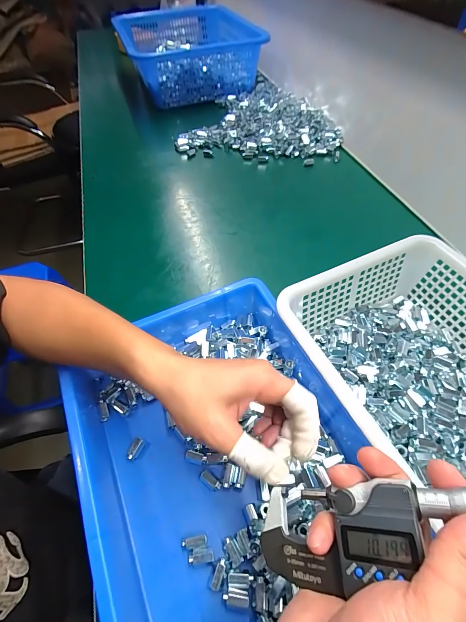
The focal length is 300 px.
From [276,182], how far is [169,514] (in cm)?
57.9

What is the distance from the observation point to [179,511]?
27.4cm

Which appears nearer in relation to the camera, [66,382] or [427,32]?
[66,382]

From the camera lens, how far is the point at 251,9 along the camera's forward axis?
985mm

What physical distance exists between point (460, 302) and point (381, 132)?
0.455 metres

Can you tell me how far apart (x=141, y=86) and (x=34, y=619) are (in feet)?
4.251

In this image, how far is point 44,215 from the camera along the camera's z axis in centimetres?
181.1

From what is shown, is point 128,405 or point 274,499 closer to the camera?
point 274,499

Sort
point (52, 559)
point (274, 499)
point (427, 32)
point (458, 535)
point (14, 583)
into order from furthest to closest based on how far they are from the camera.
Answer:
point (427, 32) → point (52, 559) → point (14, 583) → point (274, 499) → point (458, 535)

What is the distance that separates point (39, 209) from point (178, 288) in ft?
5.822

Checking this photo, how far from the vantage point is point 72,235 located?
189.1 cm

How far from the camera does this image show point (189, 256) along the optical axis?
19.38 inches

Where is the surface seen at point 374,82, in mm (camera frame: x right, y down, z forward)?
(285, -458, 616)

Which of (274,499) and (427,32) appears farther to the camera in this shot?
(427,32)

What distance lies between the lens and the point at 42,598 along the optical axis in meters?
0.279

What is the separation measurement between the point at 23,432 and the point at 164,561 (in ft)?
1.112

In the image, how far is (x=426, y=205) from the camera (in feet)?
2.056

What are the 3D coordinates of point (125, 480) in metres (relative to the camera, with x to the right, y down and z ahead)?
(-0.108, 0.171, 0.294)

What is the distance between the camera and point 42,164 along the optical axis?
4.203ft

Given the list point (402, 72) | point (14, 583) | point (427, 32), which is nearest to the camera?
point (14, 583)

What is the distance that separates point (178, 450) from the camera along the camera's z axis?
30.8 cm

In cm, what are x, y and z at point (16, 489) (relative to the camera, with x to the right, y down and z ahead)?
(-21.9, 18.1, 29.4)

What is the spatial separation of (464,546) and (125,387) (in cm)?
31.4
